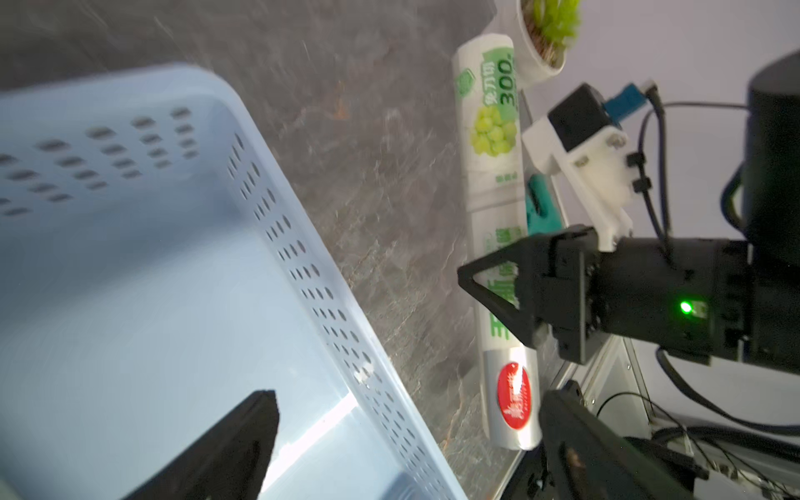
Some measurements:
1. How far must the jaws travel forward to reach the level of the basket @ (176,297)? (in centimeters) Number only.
8.1
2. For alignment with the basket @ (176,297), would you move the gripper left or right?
left
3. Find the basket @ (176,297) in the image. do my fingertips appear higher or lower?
lower
